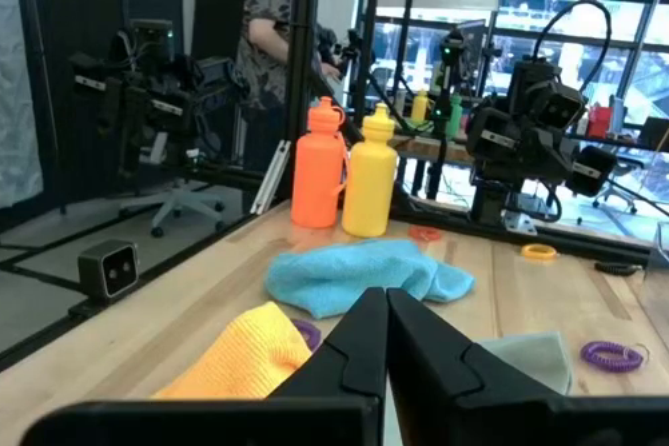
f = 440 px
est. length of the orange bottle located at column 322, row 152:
197 millimetres
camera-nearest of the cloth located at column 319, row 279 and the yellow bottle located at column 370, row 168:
the cloth
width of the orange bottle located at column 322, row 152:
71 millimetres
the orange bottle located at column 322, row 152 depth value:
643 millimetres
